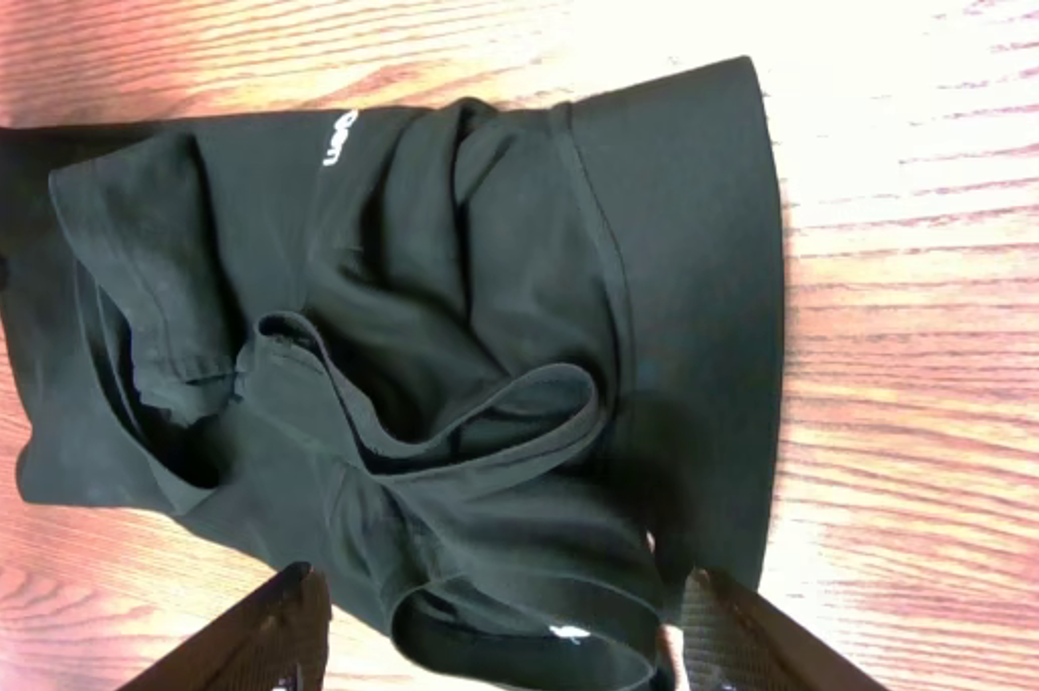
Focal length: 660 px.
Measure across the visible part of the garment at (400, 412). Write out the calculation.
Real size: about 21.9 cm
Edges: (372, 110), (424, 666)
Size in pixels = sqrt((424 - 372)^2 + (666 - 110)^2) = 558 px
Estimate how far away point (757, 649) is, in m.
0.07
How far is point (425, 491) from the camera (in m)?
0.24
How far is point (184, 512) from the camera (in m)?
0.34
